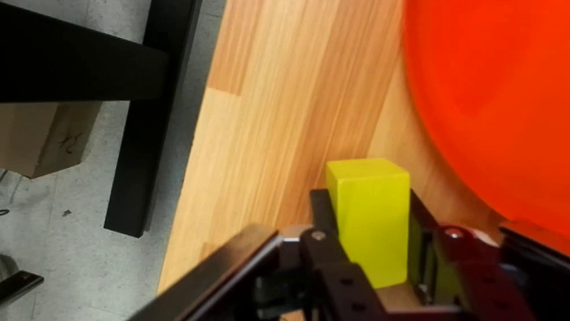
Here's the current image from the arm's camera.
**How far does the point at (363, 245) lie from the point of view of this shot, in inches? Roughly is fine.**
Around 6 inches.

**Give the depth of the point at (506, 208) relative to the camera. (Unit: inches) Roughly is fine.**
I'd say 7 inches.

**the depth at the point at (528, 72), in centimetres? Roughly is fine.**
I'd estimate 17 centimetres.

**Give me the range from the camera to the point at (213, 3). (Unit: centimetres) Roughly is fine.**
About 74 centimetres.

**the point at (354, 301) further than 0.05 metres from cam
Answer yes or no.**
Yes

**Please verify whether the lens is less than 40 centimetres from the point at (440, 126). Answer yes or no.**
Yes

